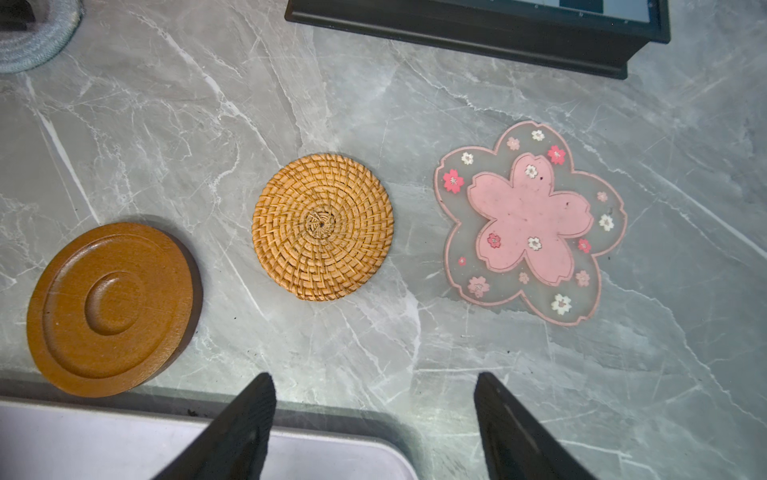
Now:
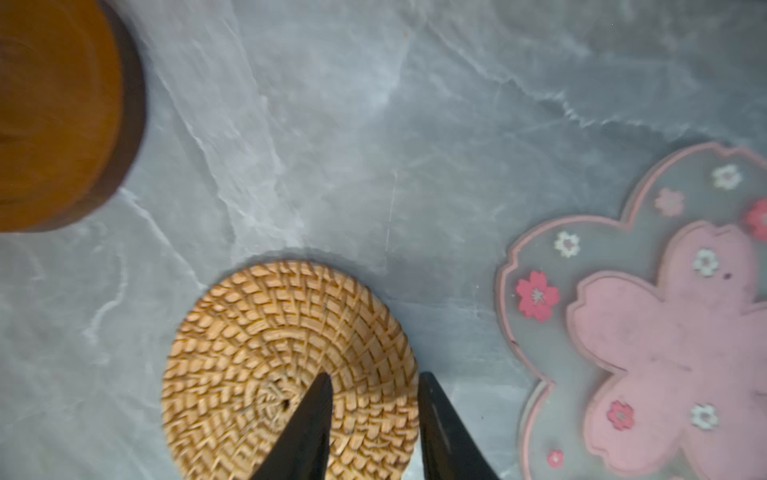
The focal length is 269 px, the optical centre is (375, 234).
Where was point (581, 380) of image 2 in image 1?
[475, 224]
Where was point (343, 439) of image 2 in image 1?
[351, 242]
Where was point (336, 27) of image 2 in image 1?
[362, 58]
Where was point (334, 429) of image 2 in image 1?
[347, 237]
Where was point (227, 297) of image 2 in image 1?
[297, 168]
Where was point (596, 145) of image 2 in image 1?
[481, 118]
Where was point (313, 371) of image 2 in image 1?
[338, 208]
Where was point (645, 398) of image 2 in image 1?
[506, 234]
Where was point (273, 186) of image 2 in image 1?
[325, 122]
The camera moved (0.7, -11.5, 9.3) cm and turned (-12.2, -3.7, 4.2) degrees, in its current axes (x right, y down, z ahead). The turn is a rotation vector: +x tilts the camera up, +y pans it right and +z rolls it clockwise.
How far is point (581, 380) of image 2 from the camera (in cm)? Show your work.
Same point in image 1: (475, 224)
Lens distortion: small, but non-square pixels can throw off triangulation
Estimated depth ≈ 11.1 cm
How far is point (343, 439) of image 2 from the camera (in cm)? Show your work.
Same point in image 1: (351, 242)
Lens distortion: small, but non-square pixels can throw off triangulation
Estimated depth ≈ 11.0 cm
